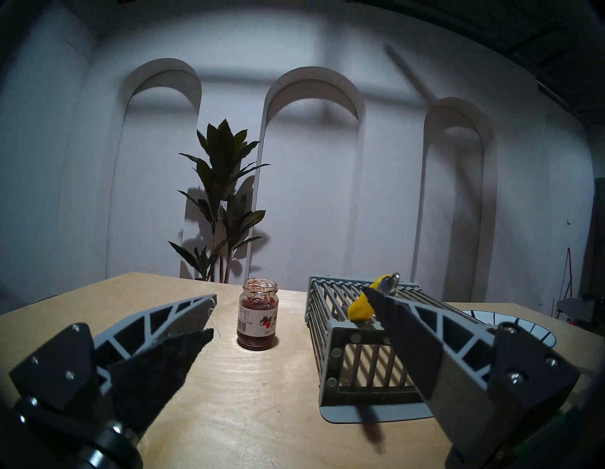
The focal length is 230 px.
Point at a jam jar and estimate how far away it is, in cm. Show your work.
Pixel: (257, 318)
Endpoints: (238, 313), (276, 316)
Apparent size = sqrt((276 - 238)**2 + (316 - 313)**2) = 38 px
True size ~ 5.3 cm
Depth = focal length * true size / apparent size = 230 * 5.3 / 38 = 32.1 cm
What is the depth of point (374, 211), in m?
1.75
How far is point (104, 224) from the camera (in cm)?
176.6
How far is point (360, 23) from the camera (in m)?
1.71
